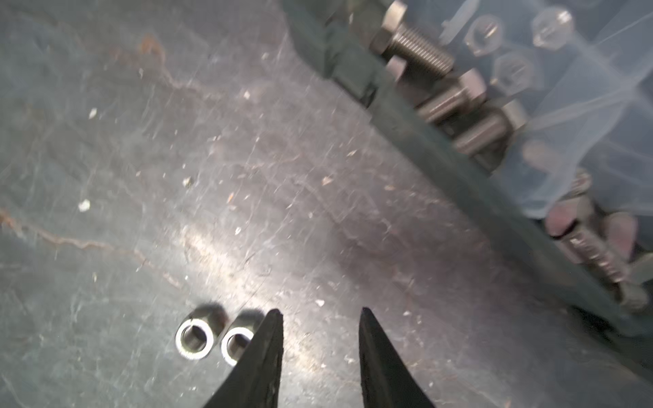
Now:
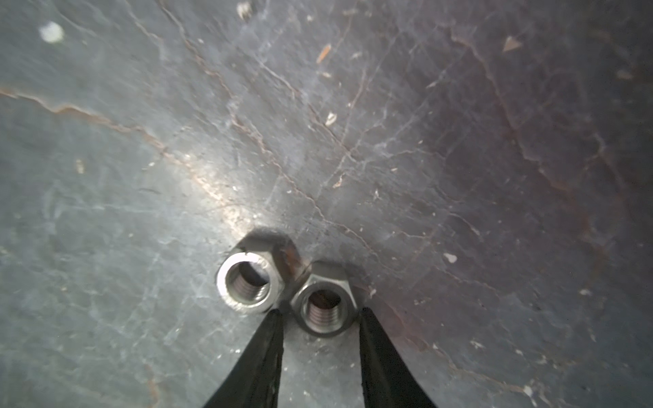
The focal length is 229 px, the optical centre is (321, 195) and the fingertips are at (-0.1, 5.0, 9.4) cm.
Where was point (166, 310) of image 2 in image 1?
[146, 365]
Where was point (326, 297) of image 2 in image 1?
[243, 339]
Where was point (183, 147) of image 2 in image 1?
[155, 257]
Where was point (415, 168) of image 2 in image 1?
[288, 252]
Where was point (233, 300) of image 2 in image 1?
[188, 352]
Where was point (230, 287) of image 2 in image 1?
[184, 343]
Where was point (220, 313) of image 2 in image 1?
[181, 361]
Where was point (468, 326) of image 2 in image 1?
[342, 348]
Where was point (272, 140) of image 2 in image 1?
[206, 247]
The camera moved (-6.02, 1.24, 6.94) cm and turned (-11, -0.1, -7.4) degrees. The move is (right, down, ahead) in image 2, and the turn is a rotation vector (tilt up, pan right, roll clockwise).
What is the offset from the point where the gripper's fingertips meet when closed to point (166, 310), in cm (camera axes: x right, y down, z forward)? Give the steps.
Match in image 1: (146, 365)
Lens distortion: small, but non-square pixels can throw off triangulation
Estimated depth ≈ 10.1 cm
Right of the camera ≈ -6.8 cm
Down from the camera ≈ 4.8 cm
From the fingertips = (right, down, depth) − fingertips = (-6.8, 4.8, 10.1) − (-0.1, 5.0, 9.4) = (-6.7, -0.2, 0.7) cm
Between the fingers? no
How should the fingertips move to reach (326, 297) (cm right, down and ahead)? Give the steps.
Match in image 1: (243, 339)
Lens distortion: small
Without the rotation = (243, 339) rotated by (11, 0.1, 7.4) degrees = (237, 274)
Disparity in x = 237 − 326 = -89 px
Pixels from centre = 237 − 321 = -84 px
Depth = (focal length × move right − pixels from centre × move ahead) / disparity = (229 × (-6.02) − (-84) × 6.94) / (-89) = (-1378.58 − (-582.96)) / (-89) = -795.62 / (-89) = 8.9 cm
Right of the camera ≈ 0.2 cm
Down from the camera ≈ 3.7 cm
From the fingertips = (right, down, depth) − fingertips = (0.2, 3.7, 8.9) − (-0.1, 5.0, 9.4) = (0.3, -1.3, -0.5) cm
Between the fingers? maybe
